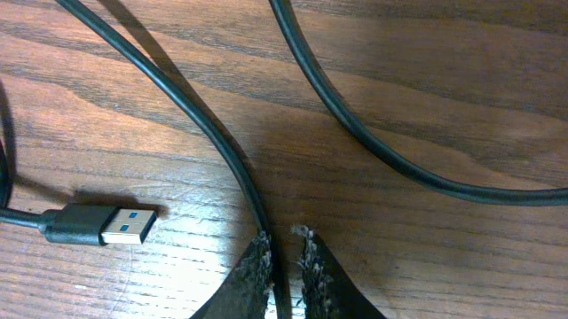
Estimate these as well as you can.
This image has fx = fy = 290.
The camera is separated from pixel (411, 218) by 9.4 centimeters.
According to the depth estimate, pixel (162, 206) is 10.0 centimeters from the camera.
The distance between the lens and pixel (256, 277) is 7.8 centimeters.
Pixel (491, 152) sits 9.1 centimeters from the camera.
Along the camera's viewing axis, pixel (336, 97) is 9.2 centimeters out.
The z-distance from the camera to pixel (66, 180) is 10.2 centimeters.
